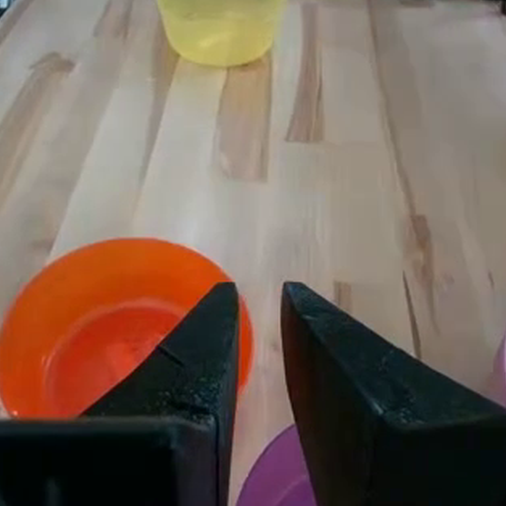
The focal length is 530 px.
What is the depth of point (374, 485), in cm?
6.3
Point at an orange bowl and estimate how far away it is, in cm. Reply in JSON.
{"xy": [105, 302], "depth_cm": 29.6}
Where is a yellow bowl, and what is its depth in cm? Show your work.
Location: (219, 4)
Edge pixels: (161, 16), (281, 16)
Apparent size = 281 - 161 = 120 px
True size ≈ 10.7 cm
Distance from the camera = focal length · true size / apparent size = 530 · 10.7 / 120 = 47.3 cm
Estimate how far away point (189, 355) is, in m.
0.074
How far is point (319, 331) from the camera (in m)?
0.083
